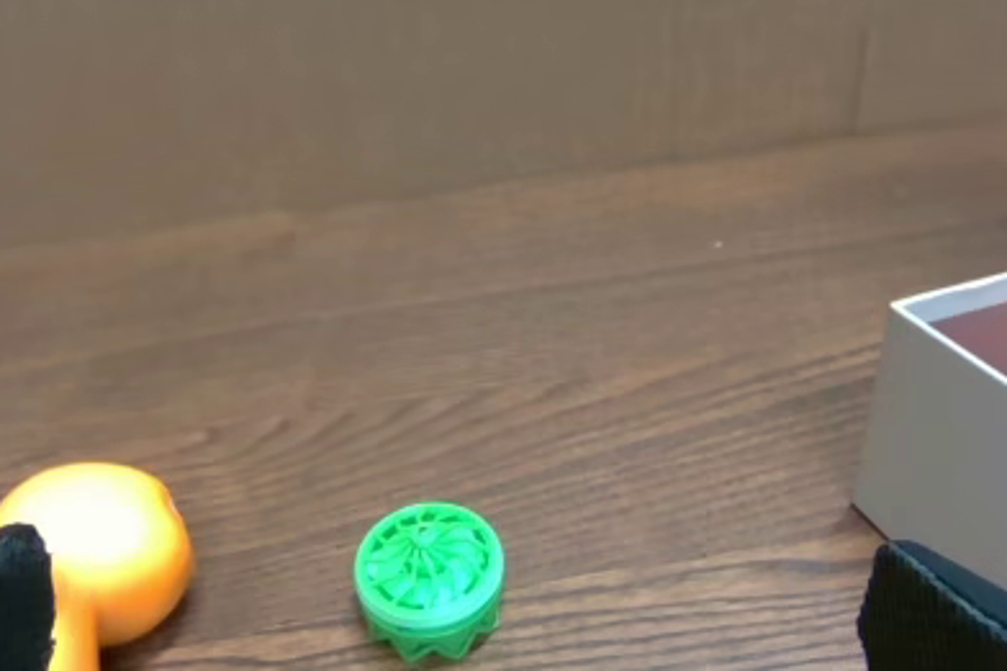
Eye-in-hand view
To bring the green round cap at x=427, y=554 to the box at x=992, y=484, is the motion to the right or to the left in the image?
Answer: right
In the robot's view, is the green round cap at x=427, y=554 wider than 100 mm?
Answer: no
